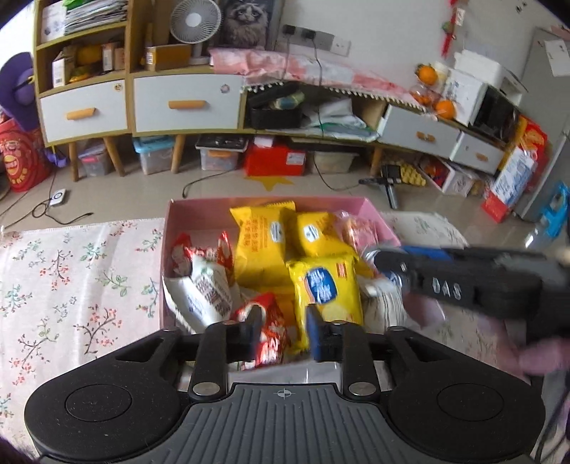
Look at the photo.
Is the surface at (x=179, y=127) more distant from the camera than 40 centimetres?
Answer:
yes
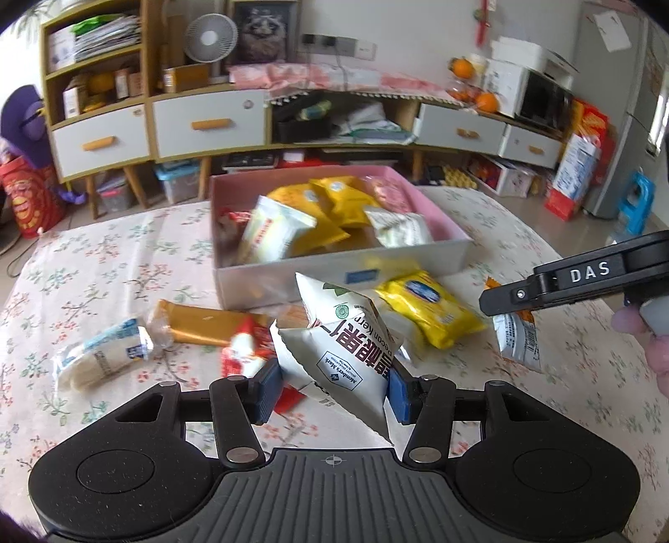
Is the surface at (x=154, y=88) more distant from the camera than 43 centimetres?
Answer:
yes
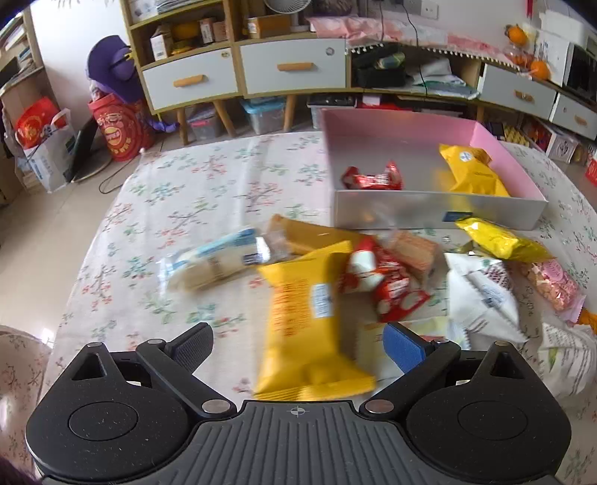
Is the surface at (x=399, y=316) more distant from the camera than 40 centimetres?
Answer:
no
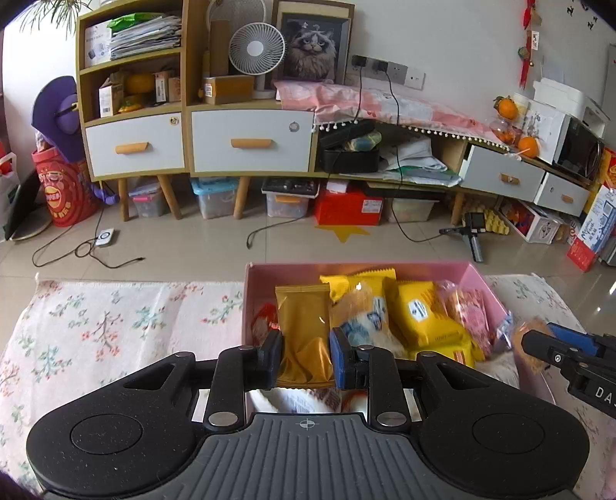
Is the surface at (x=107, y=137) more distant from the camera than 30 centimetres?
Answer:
yes
